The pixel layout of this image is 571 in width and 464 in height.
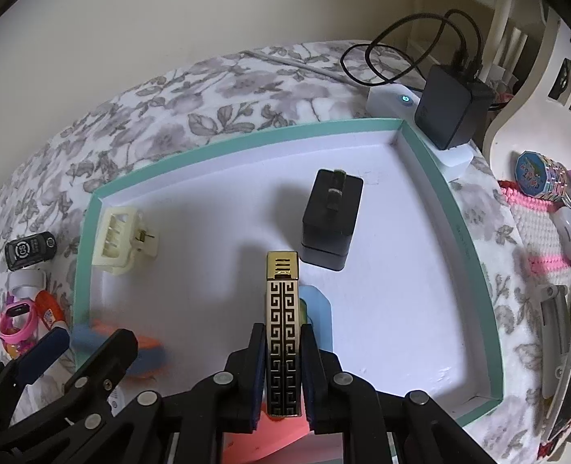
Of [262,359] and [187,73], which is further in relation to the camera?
[187,73]

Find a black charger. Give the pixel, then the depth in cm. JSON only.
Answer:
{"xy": [330, 223], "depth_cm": 12.3}

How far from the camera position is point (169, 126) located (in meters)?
0.254

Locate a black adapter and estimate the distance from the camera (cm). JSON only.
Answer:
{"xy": [443, 105], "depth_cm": 14.3}

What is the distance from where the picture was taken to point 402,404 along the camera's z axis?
0.059 metres

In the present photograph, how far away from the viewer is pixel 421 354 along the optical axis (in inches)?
5.26

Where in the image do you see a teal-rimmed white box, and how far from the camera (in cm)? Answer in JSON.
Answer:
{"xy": [486, 305], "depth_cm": 12.0}

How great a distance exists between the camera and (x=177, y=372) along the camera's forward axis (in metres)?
0.141

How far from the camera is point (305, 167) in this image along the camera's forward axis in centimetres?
20.4

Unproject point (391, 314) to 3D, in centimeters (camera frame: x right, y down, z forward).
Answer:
(7.1, 5.2, 14.8)

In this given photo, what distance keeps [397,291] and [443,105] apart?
145 mm

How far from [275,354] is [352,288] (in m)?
0.078

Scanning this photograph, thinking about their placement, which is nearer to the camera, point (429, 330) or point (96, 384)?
point (96, 384)

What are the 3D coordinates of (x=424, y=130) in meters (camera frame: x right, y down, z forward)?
(0.119, -0.091, 0.179)

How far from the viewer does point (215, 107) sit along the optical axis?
258 mm

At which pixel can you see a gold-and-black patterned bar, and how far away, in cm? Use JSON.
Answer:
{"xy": [282, 324], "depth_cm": 10.6}

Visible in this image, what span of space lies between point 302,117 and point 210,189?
0.385 ft

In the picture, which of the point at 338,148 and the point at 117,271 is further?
the point at 338,148

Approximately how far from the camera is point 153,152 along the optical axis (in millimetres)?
236

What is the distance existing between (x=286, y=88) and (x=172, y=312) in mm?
263

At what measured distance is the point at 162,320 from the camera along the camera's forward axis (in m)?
0.158
